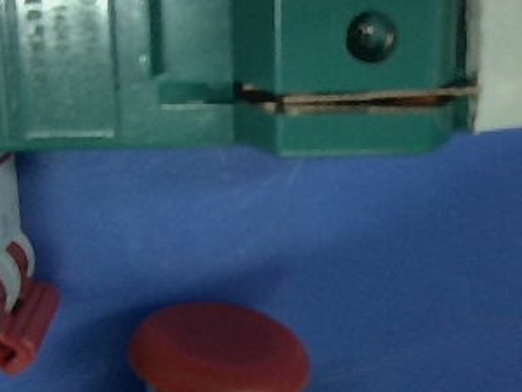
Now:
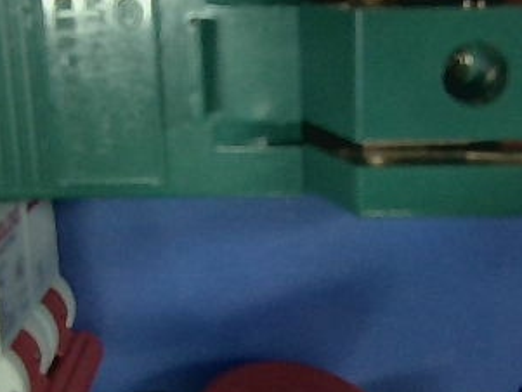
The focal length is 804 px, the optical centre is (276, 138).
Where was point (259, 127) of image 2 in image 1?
[197, 87]
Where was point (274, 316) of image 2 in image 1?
[214, 265]
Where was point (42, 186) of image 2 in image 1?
[10, 140]
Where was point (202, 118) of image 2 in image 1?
[149, 80]
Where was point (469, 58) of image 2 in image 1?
[370, 28]
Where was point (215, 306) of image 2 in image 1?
[162, 257]
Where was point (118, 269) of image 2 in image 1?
[75, 225]
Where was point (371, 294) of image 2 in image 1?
[299, 244]
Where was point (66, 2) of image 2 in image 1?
out of view
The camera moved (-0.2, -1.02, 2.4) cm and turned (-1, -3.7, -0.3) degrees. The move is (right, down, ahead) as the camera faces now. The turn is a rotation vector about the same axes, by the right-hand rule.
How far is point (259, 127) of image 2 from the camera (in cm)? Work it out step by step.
In image 1: (197, 87)
Lens distortion: small
Without the rotation = (197, 87) rotated by (1, 3.7, 0.3) degrees = (249, 73)
Shift in y = 73 − 127 = -54 px
Pixels from centre = 73 − 138 = -65 px
Depth = (focal length × move down − pixels from centre × move ahead) ÷ shift = (804 × (-1.02) − (-65) × 2.4) ÷ (-54) = (-820.08 − (-156)) ÷ (-54) = -664.08 ÷ (-54) = 12.3 cm
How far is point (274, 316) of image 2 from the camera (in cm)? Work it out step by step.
In image 1: (214, 265)
Lens distortion: small
Without the rotation = (214, 265) rotated by (1, 3.7, 0.3) degrees = (266, 250)
Shift in y = 250 − 316 = -66 px
Pixels from centre = 250 − 138 = 112 px
Depth = (focal length × move down − pixels from centre × move ahead) ÷ shift = (804 × (-1.02) − 112 × 2.4) ÷ (-66) = (-820.08 − 268.8) ÷ (-66) = -1088.88 ÷ (-66) = 16.5 cm
